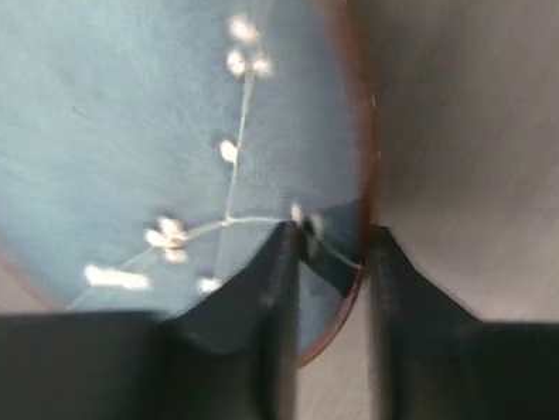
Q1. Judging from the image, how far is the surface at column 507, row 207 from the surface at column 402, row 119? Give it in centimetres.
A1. 3.3 centimetres

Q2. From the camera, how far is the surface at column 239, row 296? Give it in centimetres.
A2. 9.6 centimetres

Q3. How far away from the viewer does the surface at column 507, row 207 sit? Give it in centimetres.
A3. 13.0 centimetres

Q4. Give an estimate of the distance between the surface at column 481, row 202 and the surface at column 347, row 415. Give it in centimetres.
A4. 10.9 centimetres

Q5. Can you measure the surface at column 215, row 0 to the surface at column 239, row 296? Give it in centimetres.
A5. 7.6 centimetres

